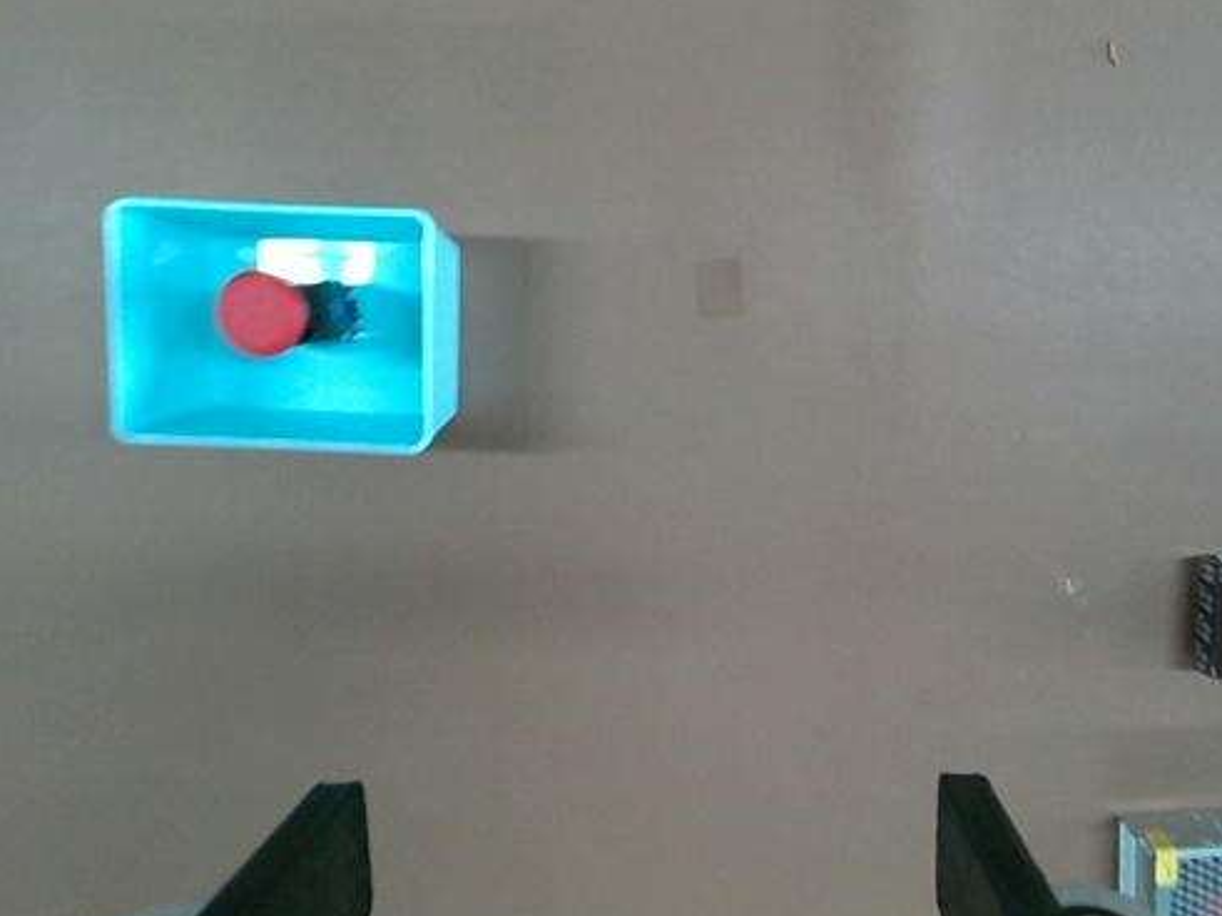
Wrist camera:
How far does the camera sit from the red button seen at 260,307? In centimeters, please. ~42 cm
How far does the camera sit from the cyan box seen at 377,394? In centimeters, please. ~51 cm
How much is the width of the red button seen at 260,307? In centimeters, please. ~4 cm
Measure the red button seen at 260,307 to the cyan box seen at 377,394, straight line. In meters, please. ~0.10 m
